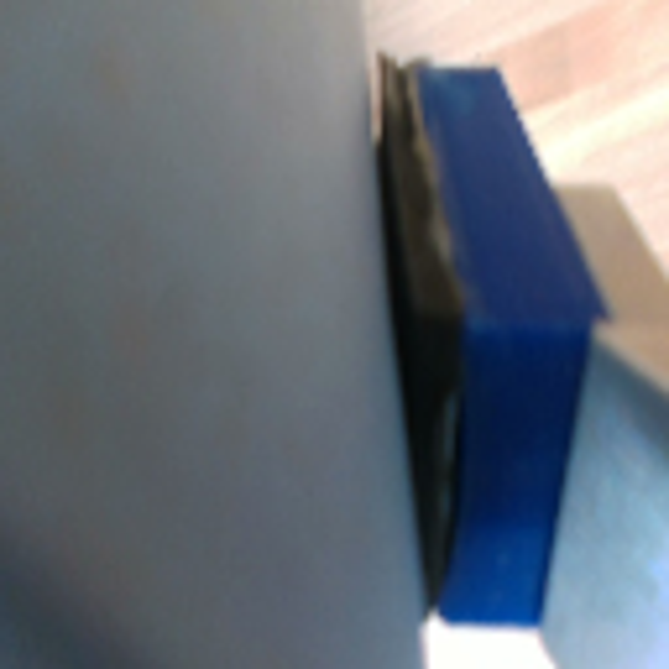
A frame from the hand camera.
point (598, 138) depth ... 16.2 inches
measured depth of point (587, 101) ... 15.9 inches
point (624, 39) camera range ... 15.2 inches
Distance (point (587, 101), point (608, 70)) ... 0.7 inches
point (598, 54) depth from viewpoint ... 15.4 inches
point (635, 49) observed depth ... 15.3 inches
